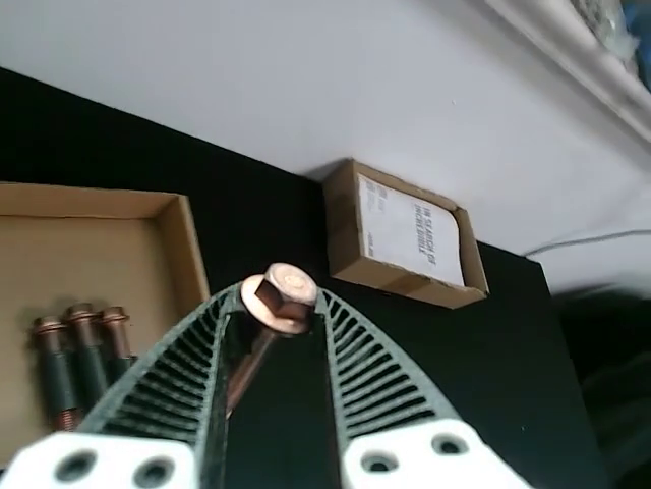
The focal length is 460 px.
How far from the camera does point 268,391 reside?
34.1cm

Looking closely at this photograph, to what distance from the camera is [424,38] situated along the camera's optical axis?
328 millimetres

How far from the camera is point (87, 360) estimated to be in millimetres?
269

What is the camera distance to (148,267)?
0.32 metres

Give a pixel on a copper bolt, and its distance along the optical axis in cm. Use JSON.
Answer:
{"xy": [275, 295], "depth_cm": 12.3}

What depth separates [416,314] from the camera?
495mm

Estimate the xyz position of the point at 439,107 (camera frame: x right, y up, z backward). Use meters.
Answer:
(0.103, 0.108, -0.390)

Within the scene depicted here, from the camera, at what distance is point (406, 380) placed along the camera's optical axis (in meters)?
0.09

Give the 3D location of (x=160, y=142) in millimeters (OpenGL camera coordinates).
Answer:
(-130, 78, -382)

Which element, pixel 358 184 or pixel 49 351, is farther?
pixel 358 184

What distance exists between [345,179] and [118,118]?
0.21m

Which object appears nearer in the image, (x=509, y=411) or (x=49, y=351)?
(x=49, y=351)

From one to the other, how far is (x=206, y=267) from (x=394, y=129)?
20.1 centimetres

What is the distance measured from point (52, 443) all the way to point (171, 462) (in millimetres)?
19

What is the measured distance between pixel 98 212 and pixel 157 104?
0.344 ft

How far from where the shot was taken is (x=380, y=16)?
12.22 inches

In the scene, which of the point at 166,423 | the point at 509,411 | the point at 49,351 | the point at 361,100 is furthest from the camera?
the point at 509,411

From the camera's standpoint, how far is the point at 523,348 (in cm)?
58.9
